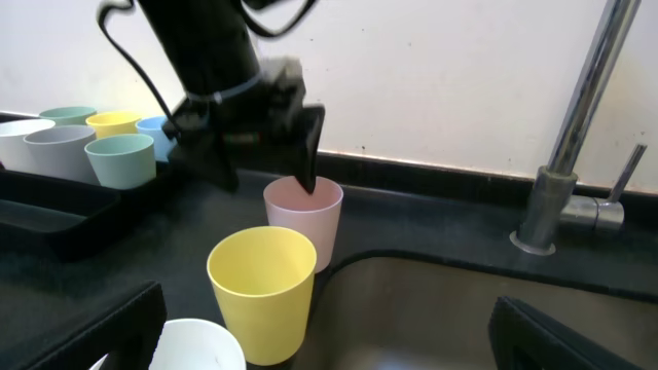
<question>To grab the faucet at pixel (556, 206), should the gripper head left or right in the camera's view?</question>
<answer>right</answer>
<question>To guide a person at the camera from the faucet at pixel (556, 206) to the pale pink cup at pixel (302, 212), do I say go left or right?</question>
<answer>left</answer>
<question>Would shifting the gripper to the left, as the camera sees it, shrink its sideways misalignment with the yellow cup at pixel (261, 261)?</question>
<answer>yes</answer>
